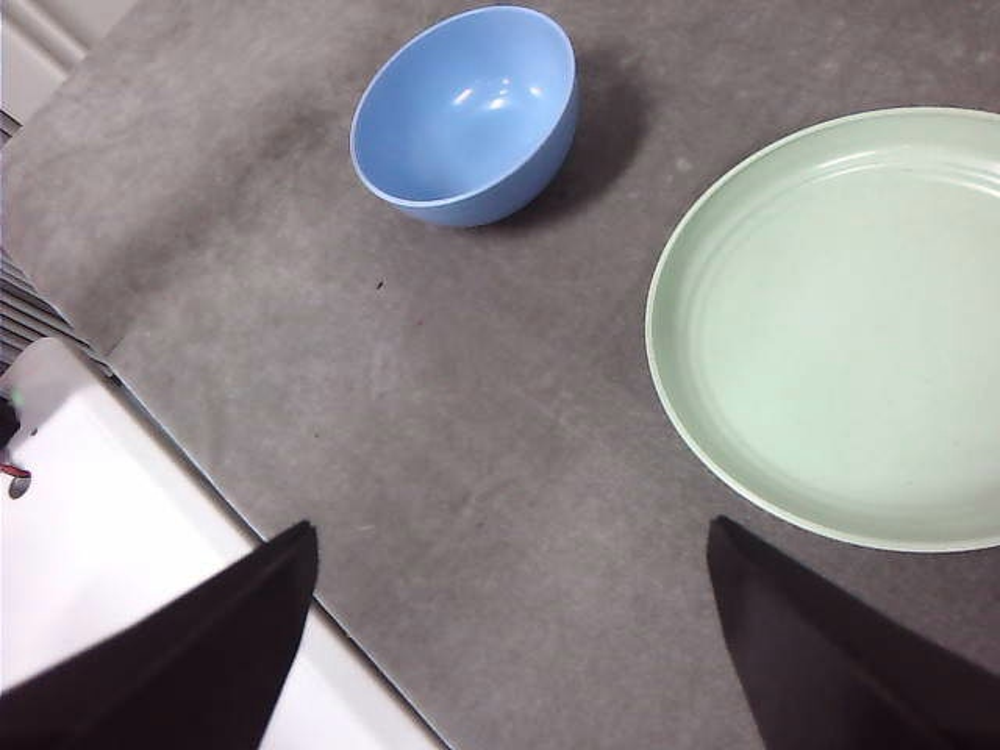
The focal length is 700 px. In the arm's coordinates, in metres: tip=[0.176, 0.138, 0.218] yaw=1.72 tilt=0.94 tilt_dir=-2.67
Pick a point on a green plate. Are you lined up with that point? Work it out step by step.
Green plate: pixel (842, 325)
Going straight down, the gripper lands at: (705, 668)
Gap right in the image ~ 0.079 m
Gap up in the image ~ 0.139 m
Image right, in the arm's axes = (cos(yaw), sin(yaw)) = (cos(1.72), sin(1.72)) = (-0.149, 0.989)
Image up, in the arm's axes = (-sin(yaw), cos(yaw)) = (-0.989, -0.149)
Move = gap right * image right + gap up * image up = 0.079 * (-0.149, 0.989) + 0.139 * (-0.989, -0.149) = (-0.149, 0.057) m
New position = tip + move = (0.176, 0.138) + (-0.149, 0.057) = (0.027, 0.195) m
Length of the move = sqrt((-0.149)**2 + 0.057**2) = 0.160 m
Lined up (within 0.02 m)? 0.160 >= 0.02, so no
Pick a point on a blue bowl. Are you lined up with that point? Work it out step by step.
Blue bowl: pixel (466, 113)
Going straight down, the gripper lands at: (705, 668)
Gap right in the image ~ -0.106 m
Gap up in the image ~ 0.333 m
Image right, in the arm's axes = (cos(yaw), sin(yaw)) = (cos(1.72), sin(1.72)) = (-0.149, 0.989)
Image up, in the arm's axes = (-sin(yaw), cos(yaw)) = (-0.989, -0.149)
Move = gap right * image right + gap up * image up = -0.106 * (-0.149, 0.989) + 0.333 * (-0.989, -0.149) = (-0.314, -0.154) m
New position = tip + move = (0.176, 0.138) + (-0.314, -0.154) = (-0.138, -0.016) m
Length of the move = sqrt((-0.314)**2 + (-0.154)**2) = 0.350 m
Lined up (within 0.02 m)? 0.350 >= 0.02, so no
